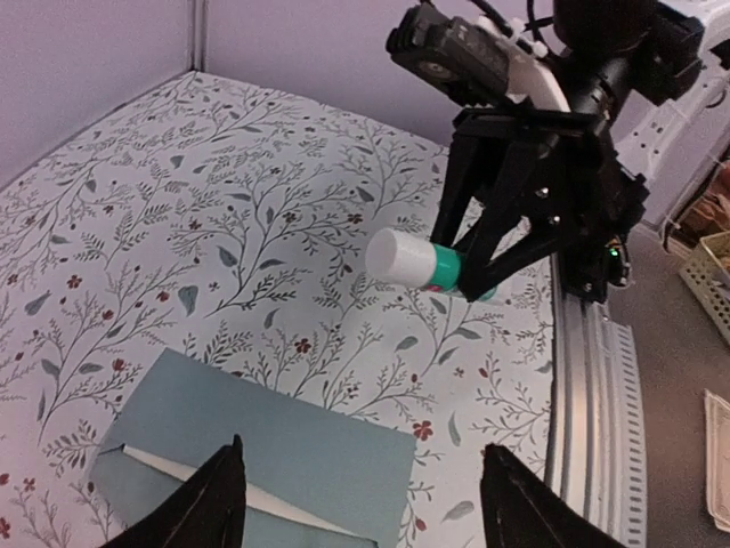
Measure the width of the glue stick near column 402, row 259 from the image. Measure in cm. About 2 cm, judging by the image.
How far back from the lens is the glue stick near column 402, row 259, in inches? I'd say 6 in.
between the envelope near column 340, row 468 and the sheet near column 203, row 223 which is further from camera It's the sheet.
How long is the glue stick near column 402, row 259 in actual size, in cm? Around 5 cm long.
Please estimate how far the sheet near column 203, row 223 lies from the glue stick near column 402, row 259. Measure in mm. About 302 mm apart.
